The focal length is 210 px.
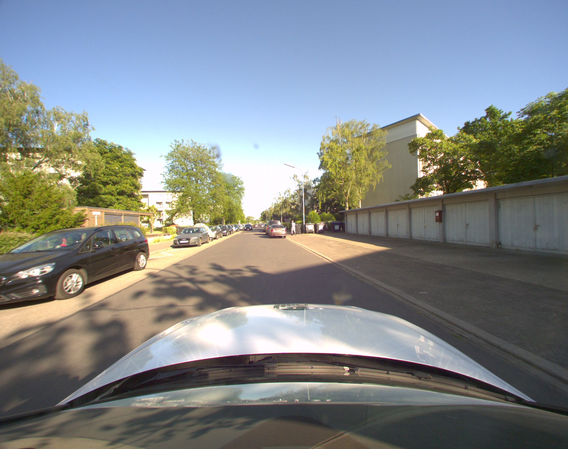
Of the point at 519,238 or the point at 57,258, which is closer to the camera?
the point at 57,258

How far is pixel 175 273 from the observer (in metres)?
6.95

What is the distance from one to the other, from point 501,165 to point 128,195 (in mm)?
43956

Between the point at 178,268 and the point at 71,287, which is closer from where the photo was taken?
the point at 71,287

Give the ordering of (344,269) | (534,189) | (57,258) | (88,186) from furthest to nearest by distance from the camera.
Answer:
(88,186)
(534,189)
(344,269)
(57,258)

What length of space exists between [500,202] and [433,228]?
407 cm

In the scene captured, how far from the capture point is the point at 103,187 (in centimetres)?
2902

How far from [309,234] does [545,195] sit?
61.5ft

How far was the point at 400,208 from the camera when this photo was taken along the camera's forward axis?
1652 cm

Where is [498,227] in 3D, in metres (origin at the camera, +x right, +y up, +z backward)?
(9.79, -0.19, -9.89)

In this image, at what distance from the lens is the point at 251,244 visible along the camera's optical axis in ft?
54.0

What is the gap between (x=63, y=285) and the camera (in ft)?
14.9

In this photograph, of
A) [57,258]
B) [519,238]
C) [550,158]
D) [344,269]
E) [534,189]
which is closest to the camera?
[57,258]

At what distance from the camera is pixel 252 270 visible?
23.0 feet

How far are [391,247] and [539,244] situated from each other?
539 centimetres

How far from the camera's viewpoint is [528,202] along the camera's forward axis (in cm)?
877

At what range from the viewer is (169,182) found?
131 feet

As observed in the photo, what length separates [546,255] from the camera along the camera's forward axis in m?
7.78

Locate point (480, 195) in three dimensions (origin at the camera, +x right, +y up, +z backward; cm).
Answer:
(958, 135, -1055)

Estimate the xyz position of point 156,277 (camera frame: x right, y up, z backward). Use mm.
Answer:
(-4026, -1630, -6485)

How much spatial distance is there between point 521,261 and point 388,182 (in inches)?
1158

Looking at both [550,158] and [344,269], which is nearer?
[344,269]

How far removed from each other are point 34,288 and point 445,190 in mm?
24032
